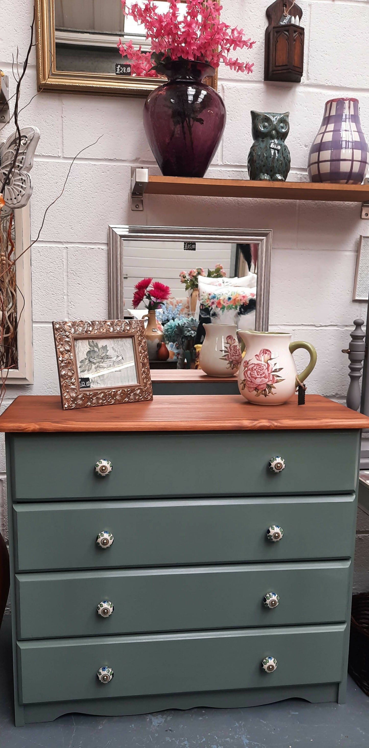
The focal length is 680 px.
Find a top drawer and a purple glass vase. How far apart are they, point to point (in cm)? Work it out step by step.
Top drawer: at (168, 469), depth ≈ 155.2 cm
Purple glass vase: at (184, 119), depth ≈ 168.6 cm
Difference in the image plane ≈ 85.4 cm
Depth difference = 168.6 - 155.2 = 13.4 cm
Straight-line distance = √(difference in the image plane² + depth difference²) = √(85.4² + 13.4²) = 86.4 cm
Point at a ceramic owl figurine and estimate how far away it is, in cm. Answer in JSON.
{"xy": [269, 147], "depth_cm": 180.6}
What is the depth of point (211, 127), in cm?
171.3
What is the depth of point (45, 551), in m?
1.541
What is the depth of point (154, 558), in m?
1.573
